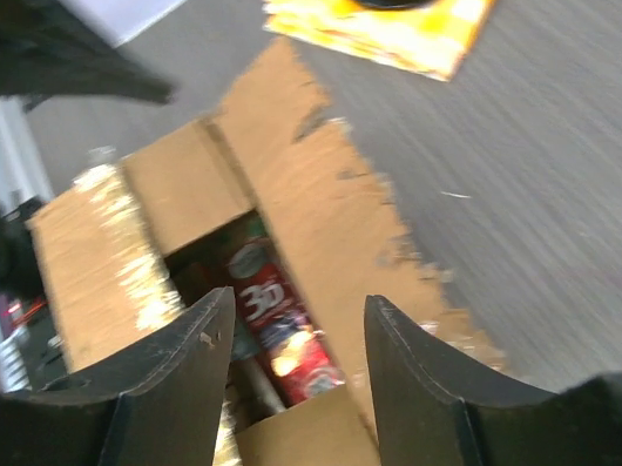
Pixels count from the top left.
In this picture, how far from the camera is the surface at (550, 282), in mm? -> About 388 millimetres.
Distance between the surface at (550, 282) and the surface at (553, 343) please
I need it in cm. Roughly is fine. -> About 5 centimetres.
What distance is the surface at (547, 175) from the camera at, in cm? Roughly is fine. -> About 42 centimetres.
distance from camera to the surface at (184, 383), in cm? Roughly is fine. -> About 9 centimetres.
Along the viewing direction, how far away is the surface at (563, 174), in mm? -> About 413 millimetres.
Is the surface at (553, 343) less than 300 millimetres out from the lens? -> Nope.
